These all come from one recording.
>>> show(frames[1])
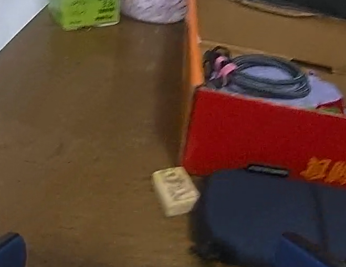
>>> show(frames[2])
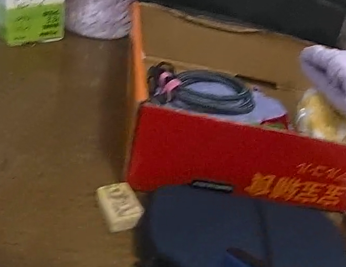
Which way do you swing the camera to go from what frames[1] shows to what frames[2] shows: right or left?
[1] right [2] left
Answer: [1] right
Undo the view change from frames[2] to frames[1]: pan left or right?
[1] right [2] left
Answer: [1] right
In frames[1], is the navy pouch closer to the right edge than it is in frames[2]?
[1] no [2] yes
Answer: [2] yes
